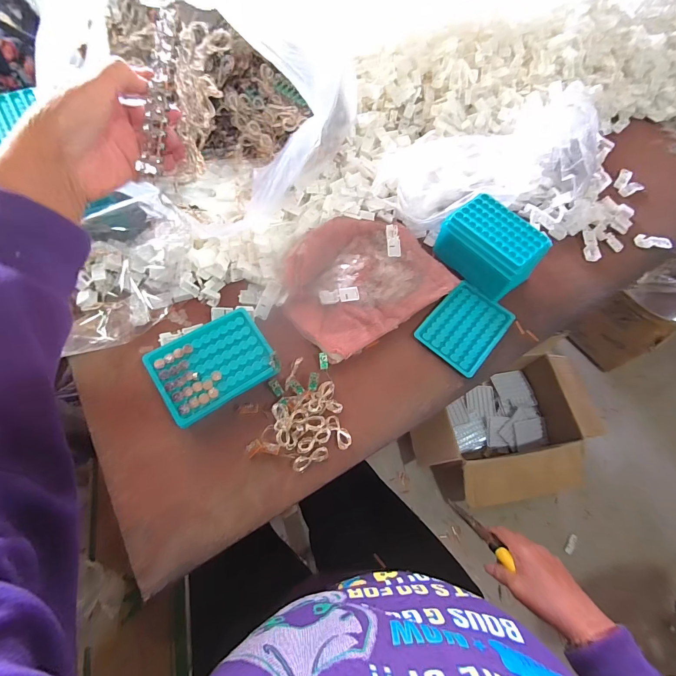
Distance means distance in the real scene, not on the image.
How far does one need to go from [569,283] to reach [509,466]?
2.026 ft

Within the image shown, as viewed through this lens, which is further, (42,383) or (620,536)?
(620,536)

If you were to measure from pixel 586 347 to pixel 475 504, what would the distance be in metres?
0.740

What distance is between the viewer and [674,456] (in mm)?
1231

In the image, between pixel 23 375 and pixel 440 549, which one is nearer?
pixel 23 375

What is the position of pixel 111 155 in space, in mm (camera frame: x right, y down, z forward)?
(-178, -143, 273)

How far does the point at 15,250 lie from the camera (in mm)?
214

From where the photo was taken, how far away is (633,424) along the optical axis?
48.58 inches

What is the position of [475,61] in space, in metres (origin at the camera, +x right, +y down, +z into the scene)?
(0.278, -0.557, 0.703)

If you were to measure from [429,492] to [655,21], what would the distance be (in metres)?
1.295

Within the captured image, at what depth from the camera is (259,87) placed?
0.521m

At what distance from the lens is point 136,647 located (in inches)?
21.55

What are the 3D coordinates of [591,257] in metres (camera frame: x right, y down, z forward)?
(0.423, -0.133, 0.580)

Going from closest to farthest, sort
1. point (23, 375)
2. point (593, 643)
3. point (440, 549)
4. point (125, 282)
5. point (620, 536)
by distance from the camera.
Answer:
point (23, 375) < point (593, 643) < point (125, 282) < point (440, 549) < point (620, 536)

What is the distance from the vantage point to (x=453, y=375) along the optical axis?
1.529 ft

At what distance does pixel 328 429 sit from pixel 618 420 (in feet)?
4.221

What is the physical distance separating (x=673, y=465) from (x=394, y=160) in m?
1.459

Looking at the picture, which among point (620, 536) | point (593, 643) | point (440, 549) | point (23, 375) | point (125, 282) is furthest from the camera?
point (620, 536)

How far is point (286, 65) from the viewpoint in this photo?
0.311m

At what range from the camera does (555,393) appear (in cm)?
110.9

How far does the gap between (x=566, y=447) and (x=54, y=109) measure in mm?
1261

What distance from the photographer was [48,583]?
210mm

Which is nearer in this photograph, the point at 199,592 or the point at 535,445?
the point at 199,592
